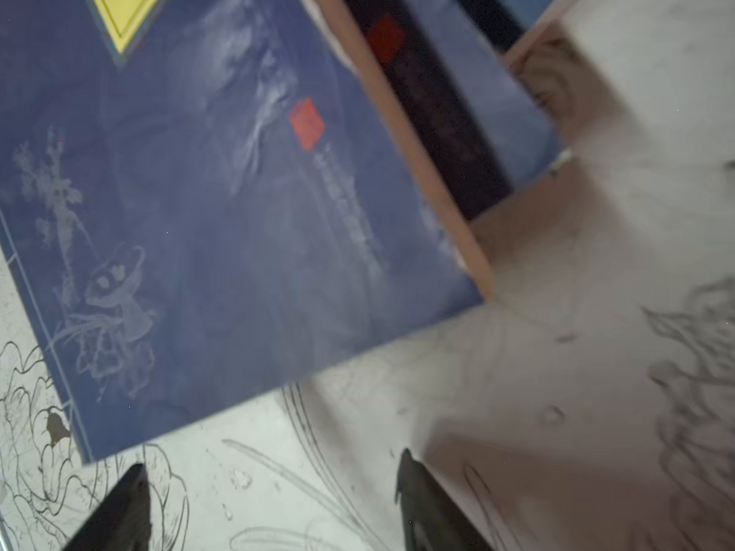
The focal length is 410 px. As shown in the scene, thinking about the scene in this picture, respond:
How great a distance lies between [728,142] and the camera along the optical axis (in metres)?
0.090

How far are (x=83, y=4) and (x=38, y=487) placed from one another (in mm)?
191

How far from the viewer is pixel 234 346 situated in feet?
0.276

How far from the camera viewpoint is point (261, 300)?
0.262 ft

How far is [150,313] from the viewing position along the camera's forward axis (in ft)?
0.300

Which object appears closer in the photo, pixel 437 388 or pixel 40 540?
pixel 437 388

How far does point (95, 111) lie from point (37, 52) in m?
0.028

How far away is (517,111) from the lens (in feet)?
0.252

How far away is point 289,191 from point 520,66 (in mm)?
58

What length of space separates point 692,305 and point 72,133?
0.465 ft

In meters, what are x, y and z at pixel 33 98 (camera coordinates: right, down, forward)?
(-0.092, -0.046, 0.093)

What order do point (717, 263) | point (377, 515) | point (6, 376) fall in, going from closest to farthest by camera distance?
point (717, 263), point (377, 515), point (6, 376)

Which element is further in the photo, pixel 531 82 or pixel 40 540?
pixel 40 540

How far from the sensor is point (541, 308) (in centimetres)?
10.1

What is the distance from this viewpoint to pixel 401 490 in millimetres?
100

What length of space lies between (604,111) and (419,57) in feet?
0.130

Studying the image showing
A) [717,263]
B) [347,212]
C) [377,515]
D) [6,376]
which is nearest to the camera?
[347,212]

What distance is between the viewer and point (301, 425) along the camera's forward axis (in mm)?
120

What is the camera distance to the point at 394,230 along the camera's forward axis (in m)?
0.069

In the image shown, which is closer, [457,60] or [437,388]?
[457,60]

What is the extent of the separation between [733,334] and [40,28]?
0.165 meters

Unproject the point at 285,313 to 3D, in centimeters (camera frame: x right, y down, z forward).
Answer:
(-1.6, 0.7, 7.9)

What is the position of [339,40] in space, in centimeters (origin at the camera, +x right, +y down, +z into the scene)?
(-0.5, -3.6, 6.6)
